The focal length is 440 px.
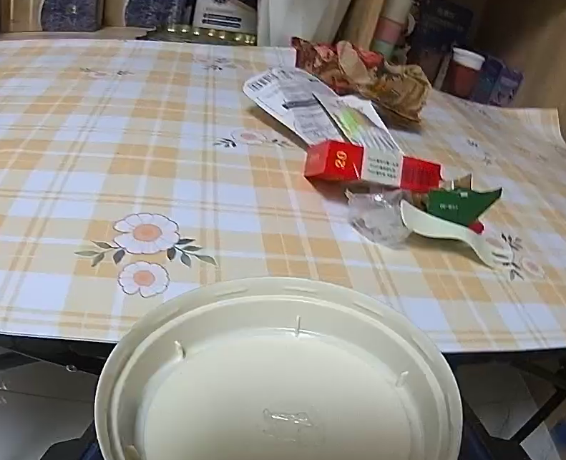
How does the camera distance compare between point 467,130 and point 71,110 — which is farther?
point 467,130

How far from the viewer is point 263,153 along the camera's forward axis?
36.6 cm

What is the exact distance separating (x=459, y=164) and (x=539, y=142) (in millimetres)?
386

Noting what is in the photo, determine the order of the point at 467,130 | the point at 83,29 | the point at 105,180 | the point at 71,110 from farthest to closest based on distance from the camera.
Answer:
the point at 83,29, the point at 467,130, the point at 71,110, the point at 105,180

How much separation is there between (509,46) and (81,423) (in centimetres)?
117.4

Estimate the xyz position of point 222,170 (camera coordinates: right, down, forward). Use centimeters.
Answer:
(-4.5, -4.5, 32.7)

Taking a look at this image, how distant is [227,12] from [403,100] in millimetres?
576

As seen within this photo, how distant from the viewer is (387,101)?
1.509ft

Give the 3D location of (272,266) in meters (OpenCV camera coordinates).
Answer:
(-0.006, 0.021, 0.250)

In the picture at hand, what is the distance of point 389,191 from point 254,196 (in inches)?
3.67

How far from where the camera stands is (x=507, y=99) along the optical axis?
0.873m

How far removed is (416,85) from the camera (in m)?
0.458

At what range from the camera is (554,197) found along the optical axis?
47.9cm

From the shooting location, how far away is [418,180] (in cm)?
30.3

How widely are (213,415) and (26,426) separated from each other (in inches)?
26.60

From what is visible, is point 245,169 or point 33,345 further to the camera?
point 245,169

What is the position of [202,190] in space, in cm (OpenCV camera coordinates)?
(-5.5, -2.7, 29.9)

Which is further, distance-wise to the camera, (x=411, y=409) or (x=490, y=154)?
(x=490, y=154)

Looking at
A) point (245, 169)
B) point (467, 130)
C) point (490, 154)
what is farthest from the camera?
point (467, 130)

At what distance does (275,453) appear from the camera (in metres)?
0.087

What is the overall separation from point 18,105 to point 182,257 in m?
0.273

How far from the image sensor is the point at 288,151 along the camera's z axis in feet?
1.245

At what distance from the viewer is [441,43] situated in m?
0.964
